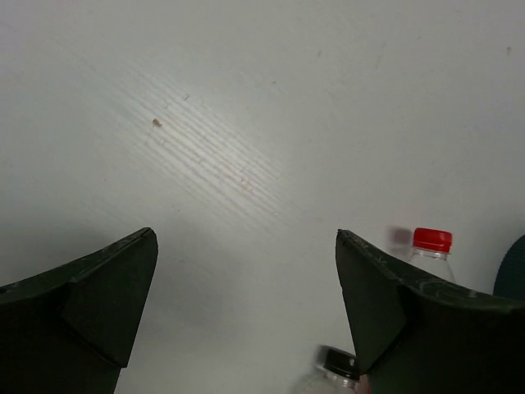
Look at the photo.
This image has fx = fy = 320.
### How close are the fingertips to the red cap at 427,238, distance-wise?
20.8 centimetres

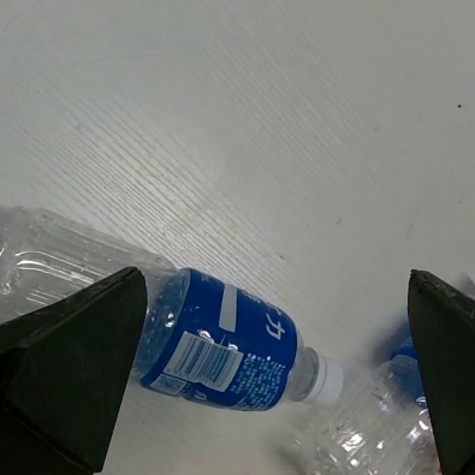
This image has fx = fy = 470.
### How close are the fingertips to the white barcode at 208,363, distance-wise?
9.7 centimetres

